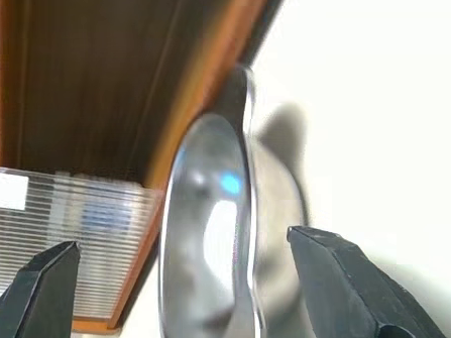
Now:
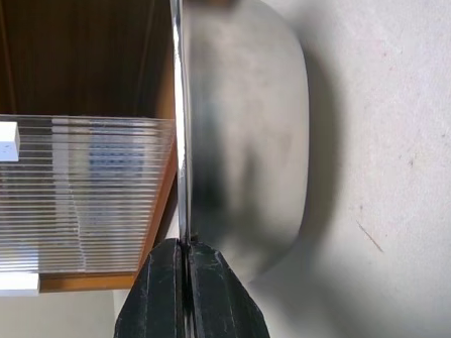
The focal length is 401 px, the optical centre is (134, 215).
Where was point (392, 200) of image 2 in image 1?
hidden
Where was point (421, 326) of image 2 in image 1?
out of view
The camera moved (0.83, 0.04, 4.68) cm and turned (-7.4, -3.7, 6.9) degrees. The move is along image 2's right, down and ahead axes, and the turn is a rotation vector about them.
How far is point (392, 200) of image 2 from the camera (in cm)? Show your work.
In image 1: hidden, so can't triangulate
Estimated depth ≈ 11.5 cm
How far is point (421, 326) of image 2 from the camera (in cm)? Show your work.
In image 1: out of view, so can't triangulate
Estimated depth ≈ 10.6 cm
